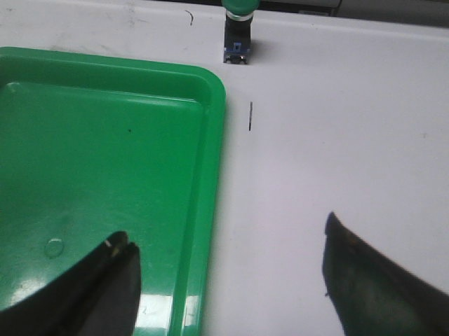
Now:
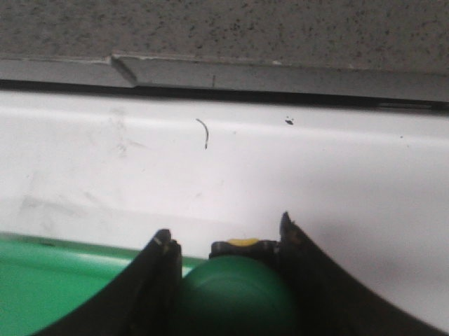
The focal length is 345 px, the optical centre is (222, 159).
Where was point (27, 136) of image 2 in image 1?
[59, 14]
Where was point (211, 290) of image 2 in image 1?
moved
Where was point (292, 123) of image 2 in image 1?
hidden
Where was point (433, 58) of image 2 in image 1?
out of view
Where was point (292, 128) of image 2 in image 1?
hidden
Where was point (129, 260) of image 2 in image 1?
[139, 61]
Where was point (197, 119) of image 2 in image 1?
[186, 10]
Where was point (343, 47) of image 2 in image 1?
out of view
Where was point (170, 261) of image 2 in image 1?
on the gripper
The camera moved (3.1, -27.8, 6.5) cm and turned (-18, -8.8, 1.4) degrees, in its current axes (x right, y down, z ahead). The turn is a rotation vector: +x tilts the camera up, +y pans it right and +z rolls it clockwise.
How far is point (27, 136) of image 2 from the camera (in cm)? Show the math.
Match in image 1: (59, 14)
Lens distortion: small
With the camera's turn undone = (59, 14) rotated by (18, 8.8, -1.4) degrees = (89, -118)
Disparity in y = -118 - 136 = -254 px
Pixels from centre = -118 - 159 = -277 px
Depth = (focal length * move down - pixels from centre * move ahead) / disparity = (345 * (-27.8) - (-277) * 6.5) / (-254) = (-9591 - (-1800.5)) / (-254) = -7790.5 / (-254) = 30.7 cm
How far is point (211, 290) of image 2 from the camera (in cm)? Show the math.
Match in image 1: it moved, so can't triangulate
Estimated depth: about 9.3 cm
